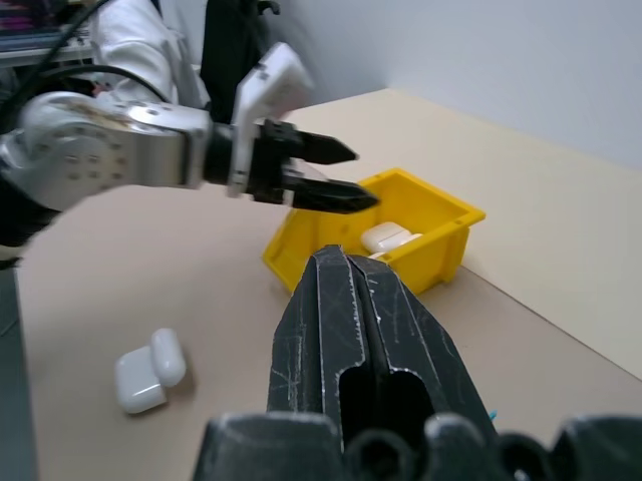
[request] Depth to the spot at (31, 323), please. [cm]
[reply] ~35.9 cm
[request] depth from camera for the spot at (391, 72)
[cm]
[reply] ~88.9 cm
[request] Report the depth value at the spot at (138, 161). [cm]
[reply] ~27.3 cm
[request] What distance is the spot at (453, 227) from the camera at? [cm]
[reply] ~34.5 cm
[request] Which of the spot at (218, 407) or the spot at (313, 284) is the shorter distance from the camera?
[reply] the spot at (313, 284)
